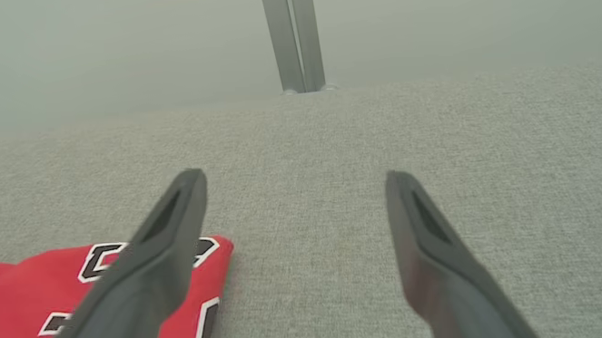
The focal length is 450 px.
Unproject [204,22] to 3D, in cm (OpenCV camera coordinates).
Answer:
(-15.7, -24.1, 71.2)

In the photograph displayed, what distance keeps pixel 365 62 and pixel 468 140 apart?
17.20 inches

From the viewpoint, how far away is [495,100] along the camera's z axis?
360mm

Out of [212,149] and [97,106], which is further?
[97,106]

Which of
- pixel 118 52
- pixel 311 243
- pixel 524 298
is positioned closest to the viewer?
pixel 524 298

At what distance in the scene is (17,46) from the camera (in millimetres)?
769

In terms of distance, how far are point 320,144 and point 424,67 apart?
0.439 meters

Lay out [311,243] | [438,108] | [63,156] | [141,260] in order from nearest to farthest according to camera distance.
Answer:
[141,260], [311,243], [438,108], [63,156]

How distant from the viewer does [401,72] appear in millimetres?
725

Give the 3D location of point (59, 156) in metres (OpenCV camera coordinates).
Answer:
(-0.229, -0.012, 0.412)

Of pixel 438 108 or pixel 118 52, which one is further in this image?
pixel 118 52

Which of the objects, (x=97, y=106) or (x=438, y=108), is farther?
(x=97, y=106)

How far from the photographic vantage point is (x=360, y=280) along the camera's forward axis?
0.229 meters

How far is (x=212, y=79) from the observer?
2.529 feet

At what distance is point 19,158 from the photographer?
1.402 ft

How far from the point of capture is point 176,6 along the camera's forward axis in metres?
0.700

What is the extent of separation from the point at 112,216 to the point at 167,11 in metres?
0.500

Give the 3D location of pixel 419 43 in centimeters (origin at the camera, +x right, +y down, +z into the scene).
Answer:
(18.4, -19.5, 69.6)

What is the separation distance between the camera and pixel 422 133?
33.2 cm

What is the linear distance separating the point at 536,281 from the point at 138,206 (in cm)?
24.6

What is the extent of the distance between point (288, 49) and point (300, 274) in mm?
549

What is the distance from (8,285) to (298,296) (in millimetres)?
158

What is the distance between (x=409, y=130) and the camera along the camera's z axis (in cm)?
34.0
